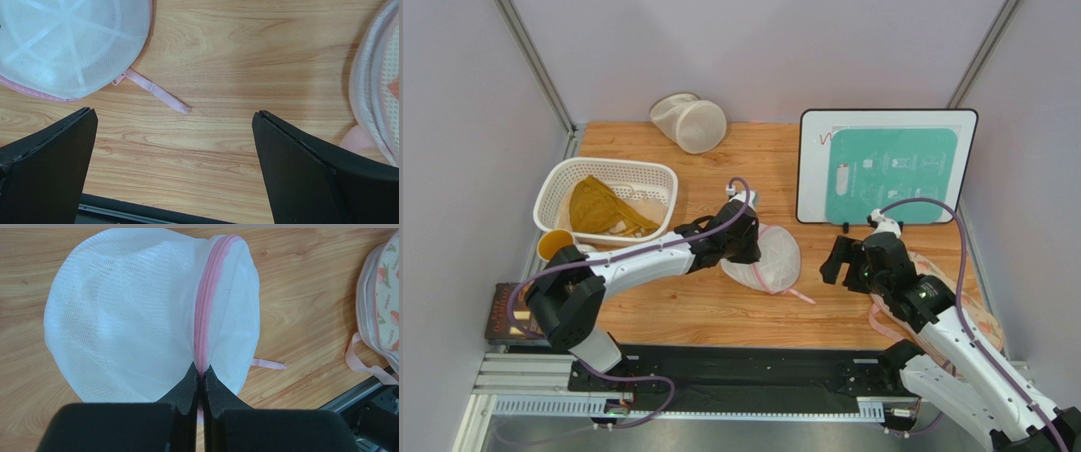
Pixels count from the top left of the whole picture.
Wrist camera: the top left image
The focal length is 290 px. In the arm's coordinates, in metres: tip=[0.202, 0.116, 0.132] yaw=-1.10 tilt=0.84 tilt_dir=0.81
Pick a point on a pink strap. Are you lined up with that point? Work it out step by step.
Pink strap: pixel (156, 91)
Where the gripper would land if lowered vertically: (221, 87)
Error right in the picture ≈ -0.064 m
Error up in the picture ≈ -0.007 m
Picture right, in the arm's axes = (cos(yaw), sin(yaw)) = (cos(-1.10), sin(-1.10)) = (0.454, -0.891)
Picture up, in the arm's axes = (-sin(yaw), cos(yaw)) = (0.891, 0.454)
Move = error right × picture right + error up × picture up = -0.064 × (0.454, -0.891) + (-0.007) × (0.891, 0.454) = (-0.035, 0.054) m
New position = tip + move = (0.202, 0.116) + (-0.035, 0.054) = (0.167, 0.170) m
Distance to move = √((-0.035)² + 0.054²) = 0.064 m
Lined up (within 0.02 m)? 0.064 ≥ 0.02, so no
